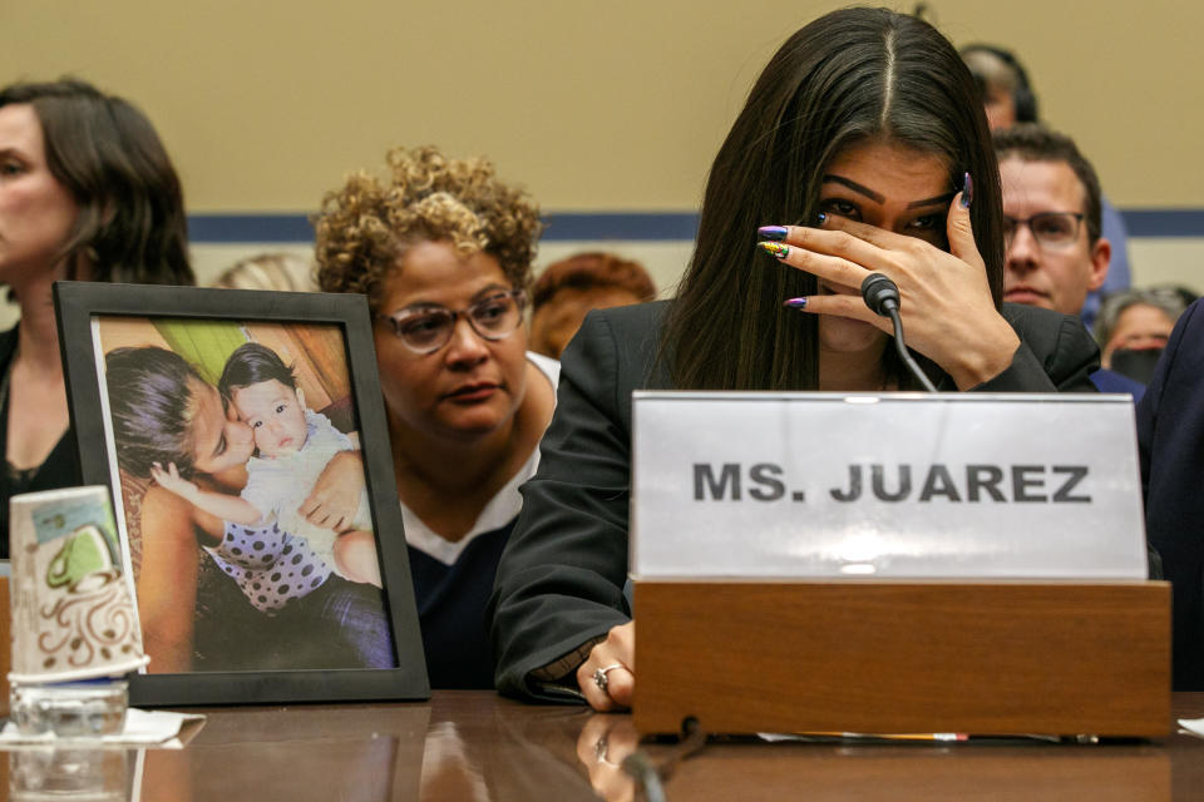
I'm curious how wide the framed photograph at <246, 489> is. The breadth of the framed photograph at <246, 489> is about 17.7 centimetres.
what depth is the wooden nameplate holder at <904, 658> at From the lens, the wooden nameplate holder at <904, 658> is about 120.4 centimetres away.
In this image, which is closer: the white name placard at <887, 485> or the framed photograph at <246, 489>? Between the white name placard at <887, 485> and the framed photograph at <246, 489>, the one closer to the camera is the white name placard.
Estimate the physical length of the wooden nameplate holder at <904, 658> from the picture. Measured along its longest side, the wooden nameplate holder at <904, 658> is about 27.9 centimetres.
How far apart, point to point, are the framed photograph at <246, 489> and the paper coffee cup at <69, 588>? The direct distance between the framed photograph at <246, 489> and the paper coffee cup at <69, 588> works out to 22.3 centimetres.
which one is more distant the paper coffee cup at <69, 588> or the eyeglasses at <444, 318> Of the paper coffee cup at <69, 588> and the eyeglasses at <444, 318>, the one farther from the camera is the eyeglasses.
